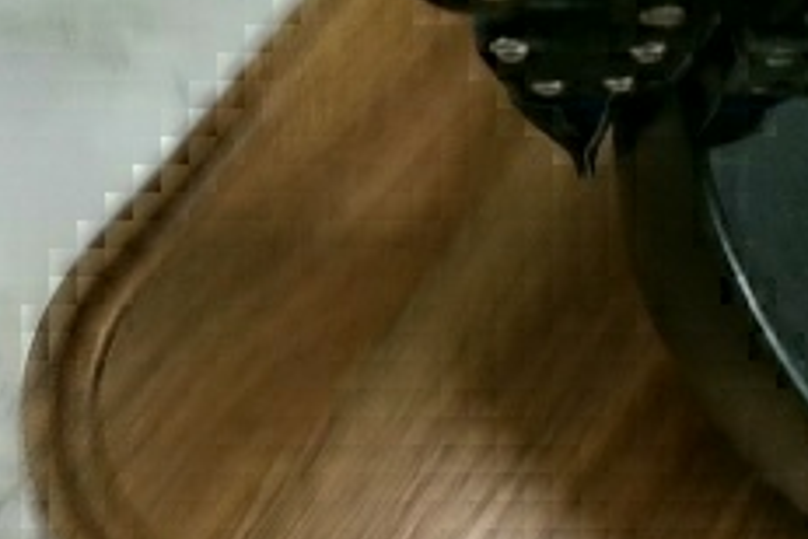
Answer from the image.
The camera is 0.242 m above the work surface.
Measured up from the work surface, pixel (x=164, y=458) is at 0.015 m.
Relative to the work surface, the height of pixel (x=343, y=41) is 0.015 m.
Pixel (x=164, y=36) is 0.000 m above the work surface.
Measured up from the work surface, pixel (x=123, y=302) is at 0.016 m.
